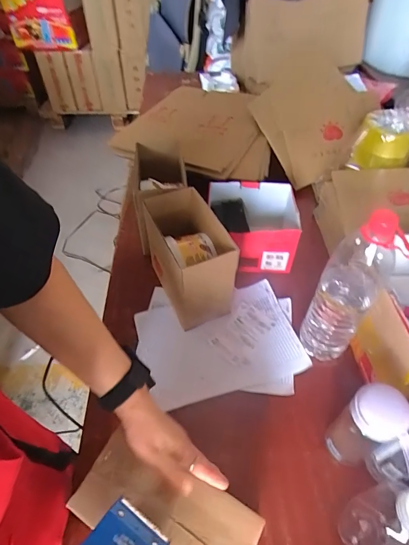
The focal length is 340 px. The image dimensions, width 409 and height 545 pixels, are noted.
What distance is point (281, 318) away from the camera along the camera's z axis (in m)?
0.697

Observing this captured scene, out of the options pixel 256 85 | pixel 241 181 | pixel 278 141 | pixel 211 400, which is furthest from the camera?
pixel 256 85

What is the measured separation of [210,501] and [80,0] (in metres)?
2.642

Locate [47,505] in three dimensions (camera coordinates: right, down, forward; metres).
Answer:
(-0.197, 0.294, 0.434)

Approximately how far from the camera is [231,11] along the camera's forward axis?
1217mm

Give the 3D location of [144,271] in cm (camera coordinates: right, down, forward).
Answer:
(-13.7, -0.2, 78.7)

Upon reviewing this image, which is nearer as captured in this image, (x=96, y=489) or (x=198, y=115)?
(x=96, y=489)

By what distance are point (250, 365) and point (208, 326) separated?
0.114 m

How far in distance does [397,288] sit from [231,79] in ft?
3.172

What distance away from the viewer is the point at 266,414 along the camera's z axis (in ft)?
1.893

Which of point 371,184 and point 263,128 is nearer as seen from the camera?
point 371,184

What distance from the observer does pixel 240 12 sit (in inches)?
44.52

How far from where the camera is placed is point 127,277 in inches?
31.15

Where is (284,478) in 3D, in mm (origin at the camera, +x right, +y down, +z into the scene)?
(120, 310, 518)

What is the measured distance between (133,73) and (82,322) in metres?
2.116

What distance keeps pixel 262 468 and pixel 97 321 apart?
1.136 feet

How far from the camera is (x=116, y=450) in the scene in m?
0.409

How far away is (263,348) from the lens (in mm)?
652

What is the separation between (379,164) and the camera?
822 mm

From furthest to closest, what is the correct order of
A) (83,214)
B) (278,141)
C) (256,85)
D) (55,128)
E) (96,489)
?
1. (55,128)
2. (83,214)
3. (256,85)
4. (278,141)
5. (96,489)

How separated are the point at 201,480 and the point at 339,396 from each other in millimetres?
319

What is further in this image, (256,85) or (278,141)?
(256,85)

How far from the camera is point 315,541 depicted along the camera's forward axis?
18.41 inches
